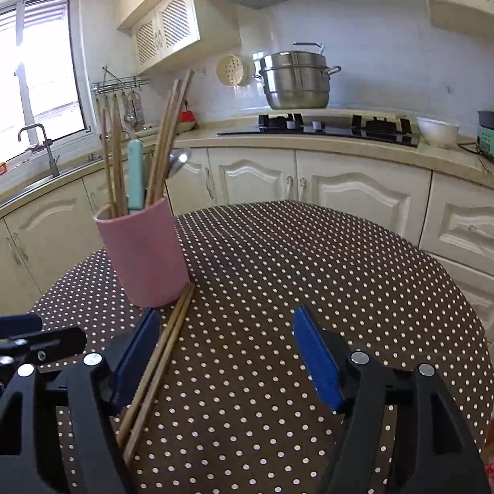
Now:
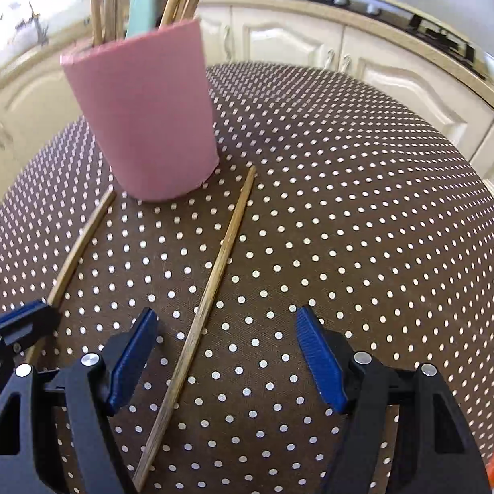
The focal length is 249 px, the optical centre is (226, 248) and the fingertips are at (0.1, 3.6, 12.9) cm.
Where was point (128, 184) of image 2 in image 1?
[134, 297]
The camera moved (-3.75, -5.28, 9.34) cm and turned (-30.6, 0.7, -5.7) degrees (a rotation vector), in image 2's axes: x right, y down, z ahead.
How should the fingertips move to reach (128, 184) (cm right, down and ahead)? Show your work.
Match in image 1: (134, 297)
Lens distortion: too large to triangulate
Estimated depth ≈ 15.4 cm
Right of the camera ≈ -6.5 cm
Down from the camera ≈ -4.2 cm
Offset = (right, down, depth) − fingertips = (-6.5, -4.2, 15.4) − (0.1, 3.6, 12.9) = (-6.6, -7.8, 2.5) cm
Between the fingers? no
